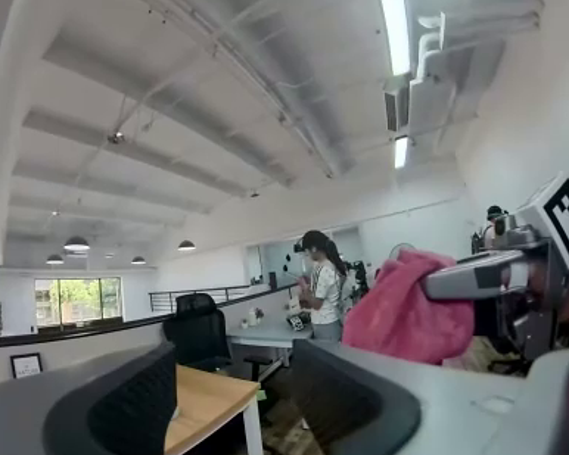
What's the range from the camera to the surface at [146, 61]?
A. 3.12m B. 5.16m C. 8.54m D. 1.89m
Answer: D. 1.89m
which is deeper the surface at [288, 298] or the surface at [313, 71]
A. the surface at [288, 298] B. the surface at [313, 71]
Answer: A. the surface at [288, 298]
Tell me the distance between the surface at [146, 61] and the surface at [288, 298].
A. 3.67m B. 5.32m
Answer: A. 3.67m
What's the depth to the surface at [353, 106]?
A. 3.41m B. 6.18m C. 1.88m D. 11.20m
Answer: A. 3.41m
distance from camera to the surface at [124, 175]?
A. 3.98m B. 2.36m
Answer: A. 3.98m
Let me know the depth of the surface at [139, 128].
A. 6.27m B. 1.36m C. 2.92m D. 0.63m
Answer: C. 2.92m
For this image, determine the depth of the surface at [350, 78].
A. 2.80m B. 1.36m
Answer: A. 2.80m
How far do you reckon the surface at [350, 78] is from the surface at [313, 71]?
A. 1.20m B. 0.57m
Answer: B. 0.57m
